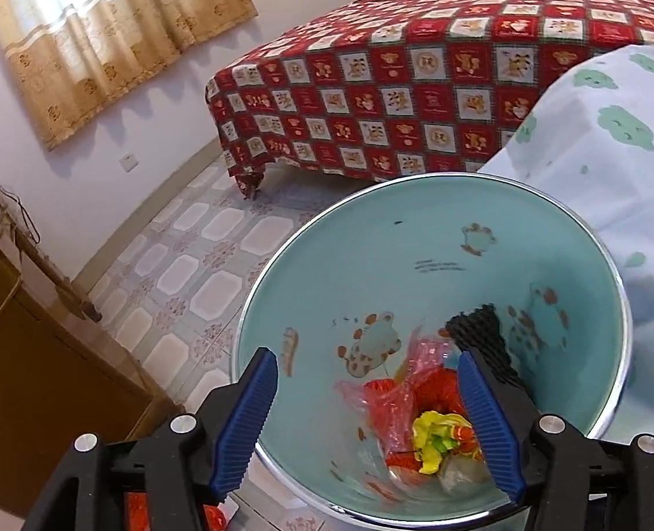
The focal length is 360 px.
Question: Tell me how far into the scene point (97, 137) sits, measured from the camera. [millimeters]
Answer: 1501 mm

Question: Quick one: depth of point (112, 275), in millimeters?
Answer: 1648 mm

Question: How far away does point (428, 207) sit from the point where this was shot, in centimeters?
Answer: 25.6 cm

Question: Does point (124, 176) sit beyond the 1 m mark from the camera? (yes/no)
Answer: yes

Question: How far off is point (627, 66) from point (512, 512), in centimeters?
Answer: 43.8 cm

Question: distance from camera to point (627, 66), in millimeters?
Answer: 244 mm

